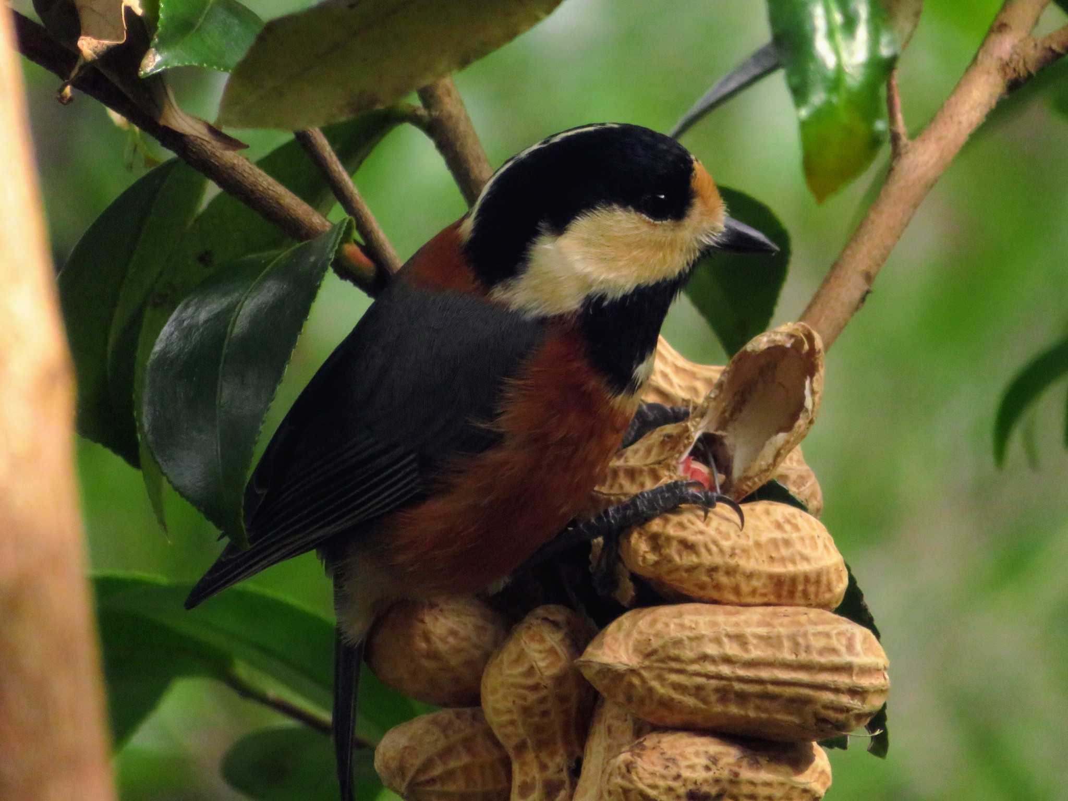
distance camera the peanut shell at (740, 670)
Report lengths in millimeters. Digits only.
=> 224
Tell me if the thin twig at (196, 153) is nearer to the camera than 100 mm. Yes or no?
=> no
How far is the point at (536, 523) beyond the point at (701, 574) as seen from the camera (millimeters)? Digits only.
=> 43
What is the distance between the camera and the point at (399, 567) (millimeters)? Digits only.
=> 278
Looking at this photo, what's the depth of the point at (587, 324) (millimeters)? Digits only.
=> 288
